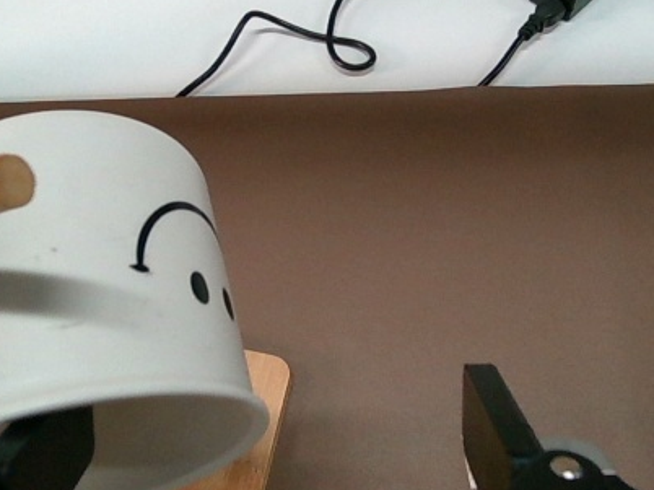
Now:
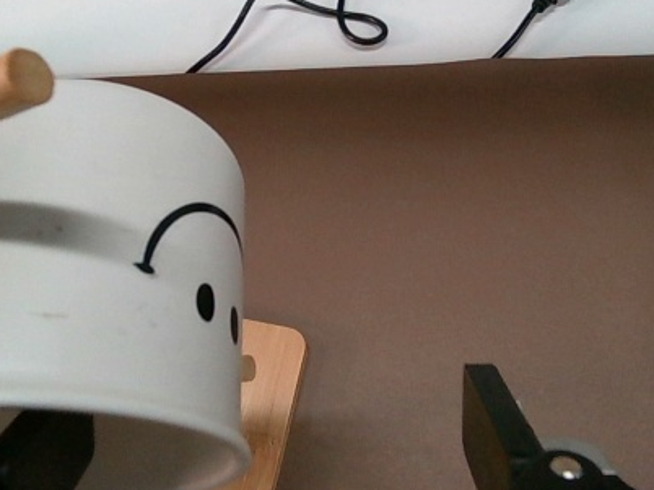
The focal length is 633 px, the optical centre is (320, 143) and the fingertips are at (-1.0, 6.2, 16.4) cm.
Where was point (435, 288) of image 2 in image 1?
[418, 316]
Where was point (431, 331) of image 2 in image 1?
[414, 359]
